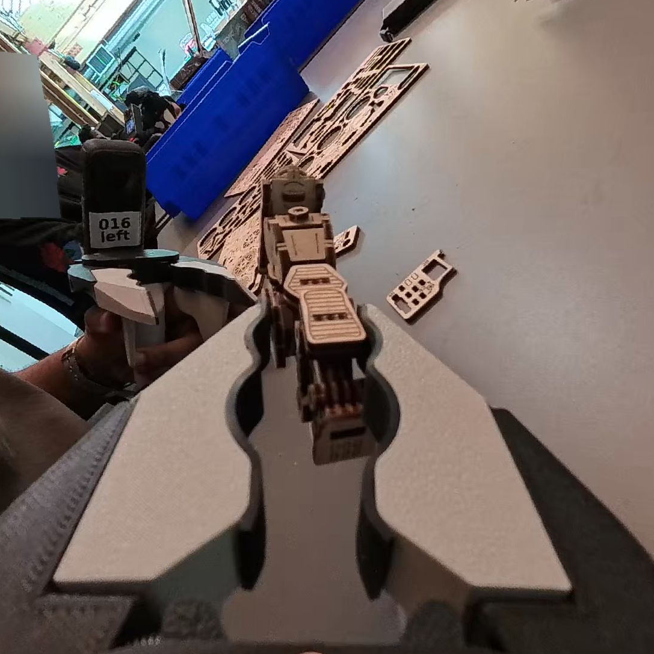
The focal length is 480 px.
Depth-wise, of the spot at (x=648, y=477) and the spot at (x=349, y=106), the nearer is the spot at (x=648, y=477).
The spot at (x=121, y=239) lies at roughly thirty-nine centimetres from the camera.
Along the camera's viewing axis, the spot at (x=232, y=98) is seventy-one centimetres out.
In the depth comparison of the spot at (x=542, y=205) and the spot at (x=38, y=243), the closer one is the spot at (x=542, y=205).
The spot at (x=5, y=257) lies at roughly one hundred seventeen centimetres from the camera.
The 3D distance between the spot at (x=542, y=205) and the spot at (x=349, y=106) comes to thirty-six centimetres.
